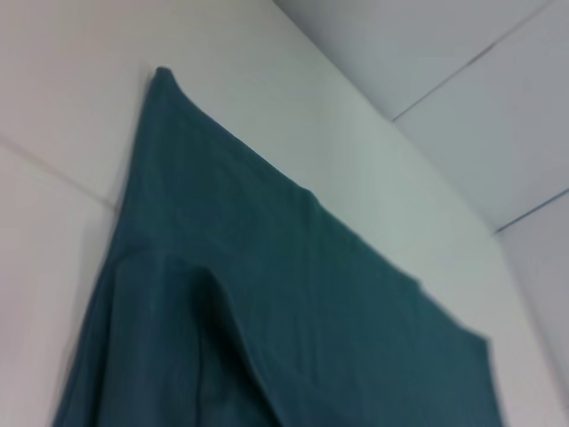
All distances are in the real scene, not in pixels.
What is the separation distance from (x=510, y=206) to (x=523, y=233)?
61 mm

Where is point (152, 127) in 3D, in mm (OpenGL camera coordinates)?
(-91, 65, -390)

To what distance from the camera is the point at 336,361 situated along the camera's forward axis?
41.4 cm

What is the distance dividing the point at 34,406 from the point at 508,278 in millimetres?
955

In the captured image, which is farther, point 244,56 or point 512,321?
point 512,321

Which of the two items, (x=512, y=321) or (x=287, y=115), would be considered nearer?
(x=287, y=115)

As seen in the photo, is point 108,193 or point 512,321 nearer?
point 108,193

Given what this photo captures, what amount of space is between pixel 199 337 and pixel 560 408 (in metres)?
0.759

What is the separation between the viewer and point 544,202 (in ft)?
3.621

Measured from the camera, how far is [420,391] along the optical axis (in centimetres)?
49.7

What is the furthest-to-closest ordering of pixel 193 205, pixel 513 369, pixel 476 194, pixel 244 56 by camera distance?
pixel 476 194 > pixel 513 369 > pixel 244 56 > pixel 193 205

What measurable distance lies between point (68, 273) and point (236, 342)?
0.102 m

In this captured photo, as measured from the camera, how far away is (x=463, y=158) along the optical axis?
102.0cm

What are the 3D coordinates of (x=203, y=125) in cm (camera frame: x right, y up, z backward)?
(-6.2, 7.5, -44.4)

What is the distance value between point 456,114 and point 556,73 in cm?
16.6

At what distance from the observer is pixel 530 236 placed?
1.102 meters

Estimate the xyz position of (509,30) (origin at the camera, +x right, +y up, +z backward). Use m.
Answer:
(0.360, 0.291, -0.853)

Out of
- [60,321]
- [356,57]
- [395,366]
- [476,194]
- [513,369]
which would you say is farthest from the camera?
[476,194]

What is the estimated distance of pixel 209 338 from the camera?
31.6cm

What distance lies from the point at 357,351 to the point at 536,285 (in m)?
0.732

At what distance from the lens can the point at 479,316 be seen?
76.5 cm

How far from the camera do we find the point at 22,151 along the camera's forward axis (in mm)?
293

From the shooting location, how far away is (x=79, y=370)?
243 mm
